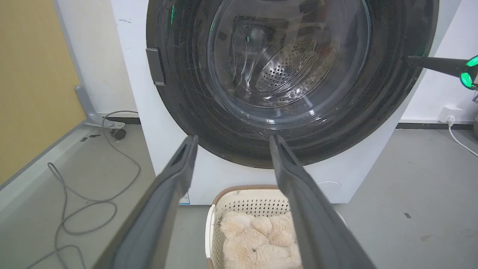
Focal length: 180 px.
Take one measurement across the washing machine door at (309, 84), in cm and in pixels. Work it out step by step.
Real span ≈ 49.1 cm
Endpoints: (155, 84), (413, 84)
Apparent span = 413 − 155 = 258 px
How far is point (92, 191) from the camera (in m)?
0.67
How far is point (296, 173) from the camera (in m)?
0.07
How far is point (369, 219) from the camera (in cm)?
60.7
